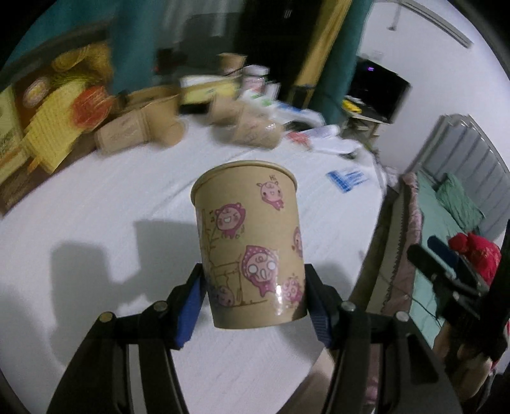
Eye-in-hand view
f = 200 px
Distance of the bench located at (112,204) relative to the paper cup located at (249,245)?
=> Straight line: 23.5 centimeters.
Where along the depth axis is the bench located at (112,204), counting from the camera?
=> Looks like 22.1 centimeters.
Would the paper cup located at (249,245) go between two walls 2 centimeters apart? (yes/no)
=> No
